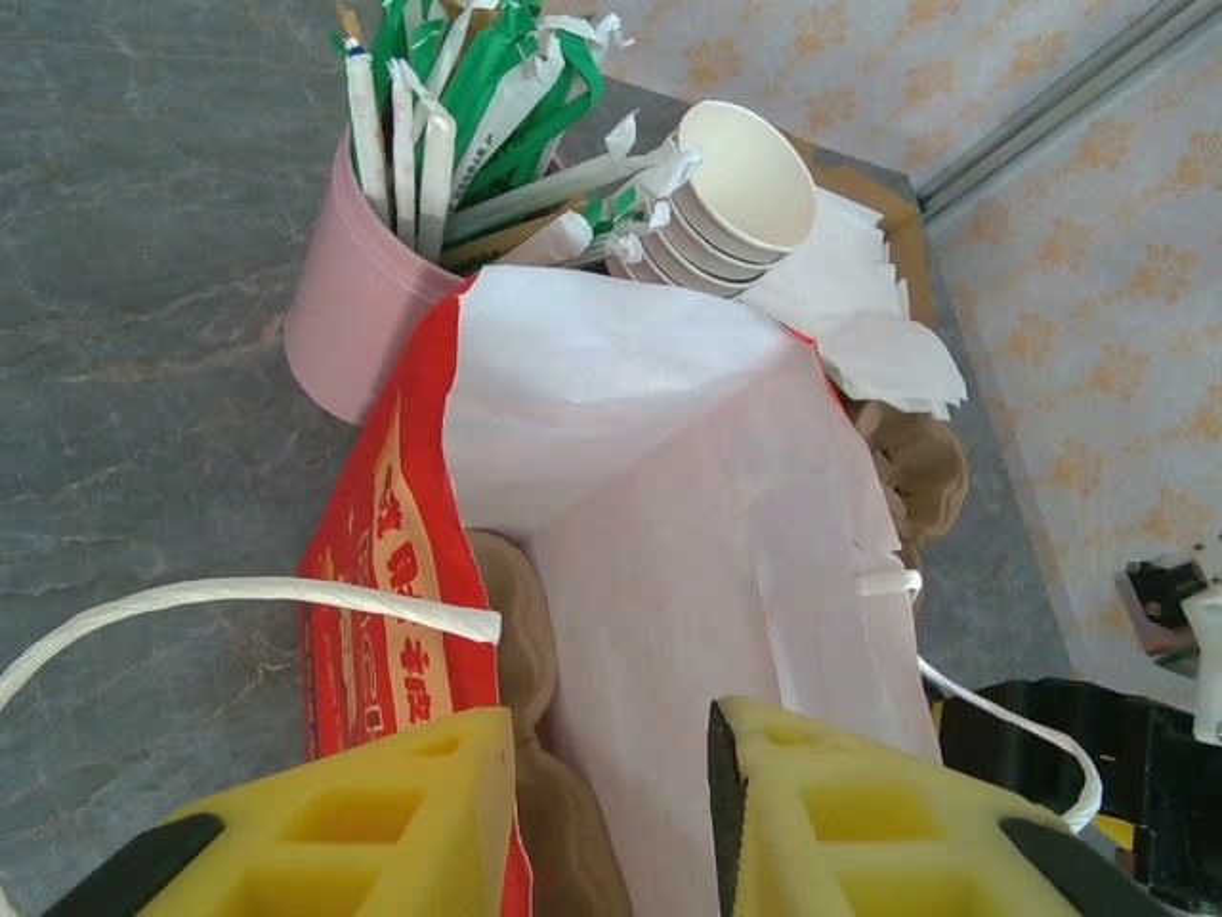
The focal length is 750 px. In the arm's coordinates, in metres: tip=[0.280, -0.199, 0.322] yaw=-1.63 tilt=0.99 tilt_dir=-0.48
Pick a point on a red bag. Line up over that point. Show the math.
Red bag: at (422, 667)
Where the gripper would land: (261, 778)
Error right in the picture: about -0.002 m
Error up in the picture: about 0.018 m
Picture right, in the arm's axes = (cos(yaw), sin(yaw)) = (cos(-1.63), sin(-1.63)) = (-0.059, -0.998)
Picture up, in the arm's axes = (-sin(yaw), cos(yaw)) = (0.998, -0.059)
Move = error right * picture right + error up * picture up = -0.002 * (-0.059, -0.998) + 0.018 * (0.998, -0.059) = (0.018, 0.001) m
Target = tip + move = (0.280, -0.199) + (0.018, 0.001) = (0.298, -0.198) m
Distance to move = sqrt(0.018^2 + 0.001^2) = 0.018 m
Lined up before the move (within 0.02 m)? 0.018 < 0.02, so yes
